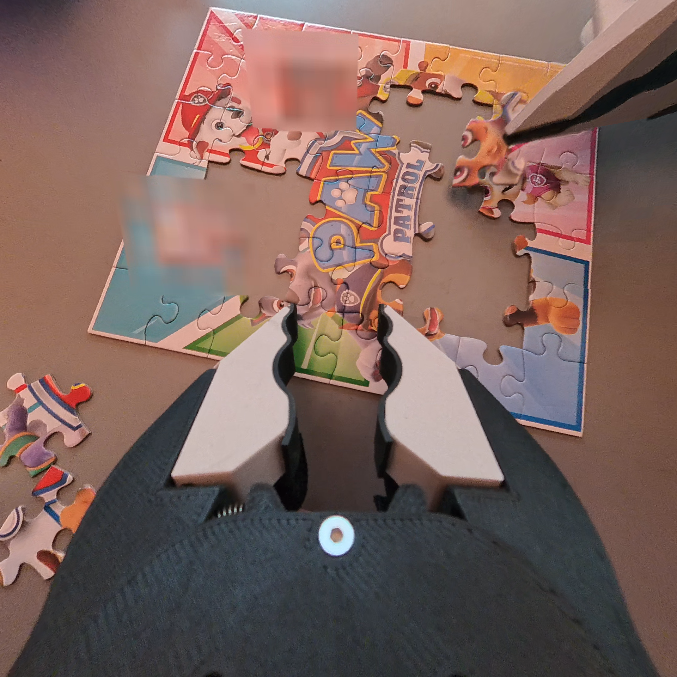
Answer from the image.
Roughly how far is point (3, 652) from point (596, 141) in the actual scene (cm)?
41cm

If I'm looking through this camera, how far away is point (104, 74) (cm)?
18cm

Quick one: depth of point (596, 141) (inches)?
7in

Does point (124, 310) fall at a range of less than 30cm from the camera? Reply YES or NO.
YES

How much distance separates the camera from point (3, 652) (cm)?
13cm

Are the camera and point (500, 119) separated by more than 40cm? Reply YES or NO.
NO

